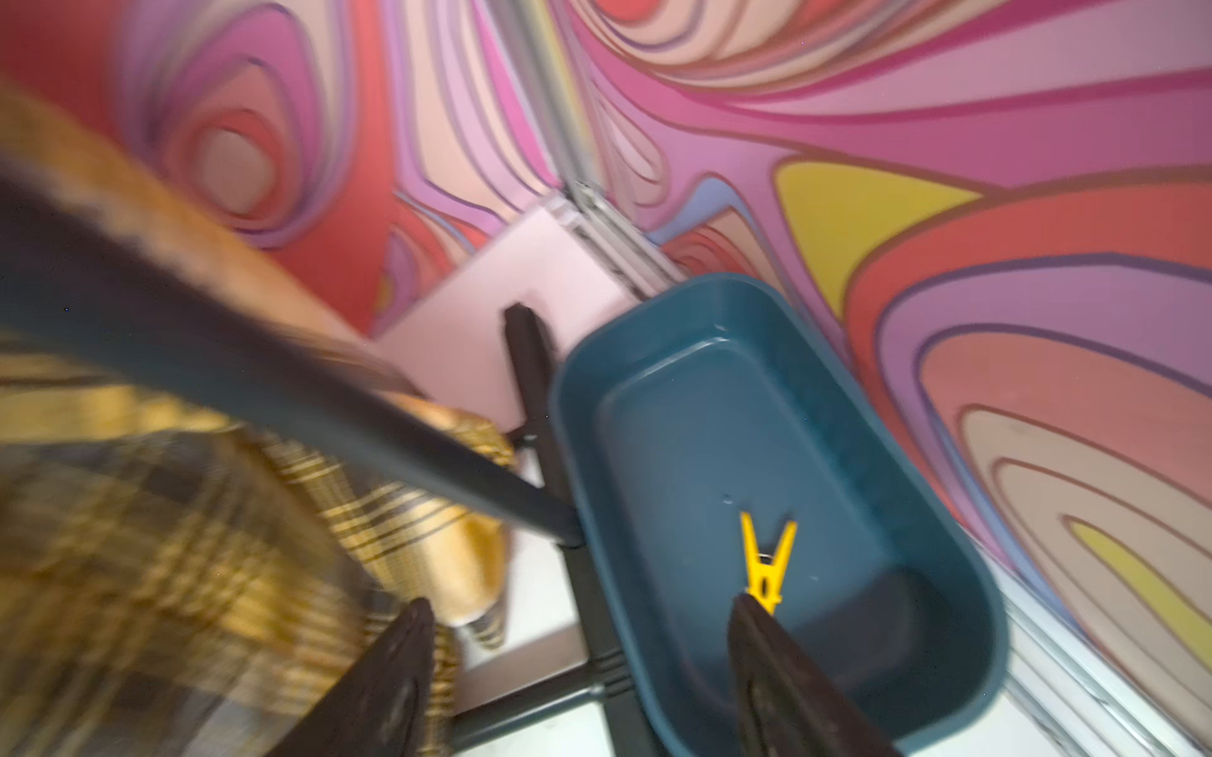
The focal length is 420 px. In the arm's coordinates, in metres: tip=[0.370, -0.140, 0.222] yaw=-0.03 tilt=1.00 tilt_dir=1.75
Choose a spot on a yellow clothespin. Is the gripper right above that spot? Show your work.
Yellow clothespin: at (767, 574)
Spot straight below the gripper: (687, 629)
Gap right in the picture ≈ 0.052 m
Gap up in the picture ≈ 0.028 m
Picture right, in the arm's axes = (cos(yaw), sin(yaw)) = (cos(-0.03), sin(-0.03)) = (1.000, -0.030)
Picture up, in the arm's axes = (-sin(yaw), cos(yaw)) = (0.030, 1.000)
Move = gap right × picture right + gap up × picture up = 0.052 × (1.000, -0.030) + 0.028 × (0.030, 1.000) = (0.053, 0.026) m
New position = tip + move = (0.370, -0.140) + (0.053, 0.026) = (0.423, -0.114) m
Distance to move = √(0.053² + 0.026²) = 0.059 m
Lined up (within 0.02 m)? 0.059 ≥ 0.02, so no
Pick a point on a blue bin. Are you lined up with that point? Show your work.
Blue bin: at (713, 416)
Spot straight below the gripper: (687, 629)
Gap right in the picture ≈ 0.033 m
Gap up in the picture ≈ 0.129 m
Picture right, in the arm's axes = (cos(yaw), sin(yaw)) = (cos(-0.03), sin(-0.03)) = (1.000, -0.030)
Picture up, in the arm's axes = (-sin(yaw), cos(yaw)) = (0.030, 1.000)
Move = gap right × picture right + gap up × picture up = 0.033 × (1.000, -0.030) + 0.129 × (0.030, 1.000) = (0.037, 0.128) m
New position = tip + move = (0.370, -0.140) + (0.037, 0.128) = (0.407, -0.012) m
Distance to move = √(0.037² + 0.128²) = 0.133 m
Lined up (within 0.02 m)? 0.133 ≥ 0.02, so no
